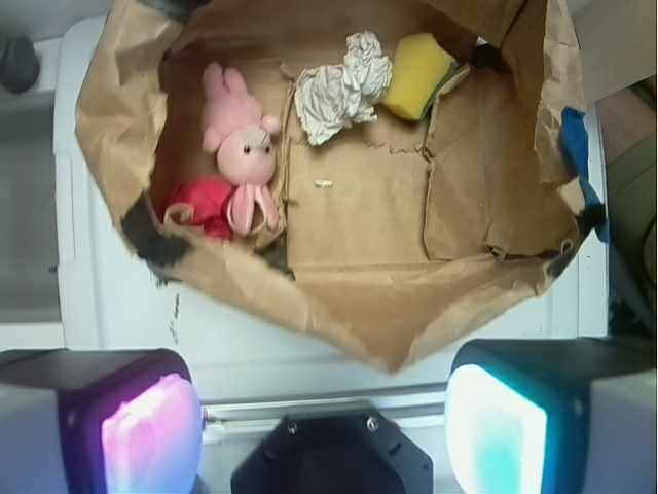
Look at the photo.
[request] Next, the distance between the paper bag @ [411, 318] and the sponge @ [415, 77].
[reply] 0.169 m
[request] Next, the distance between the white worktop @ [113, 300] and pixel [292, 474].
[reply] 0.181 m
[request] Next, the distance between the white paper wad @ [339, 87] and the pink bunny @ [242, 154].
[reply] 0.074 m
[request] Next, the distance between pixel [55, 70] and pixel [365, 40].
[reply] 0.239 m
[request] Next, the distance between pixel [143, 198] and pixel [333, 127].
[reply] 0.144 m
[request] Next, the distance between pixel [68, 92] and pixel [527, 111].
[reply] 0.341 m
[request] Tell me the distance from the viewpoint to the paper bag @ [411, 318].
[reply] 0.151 m
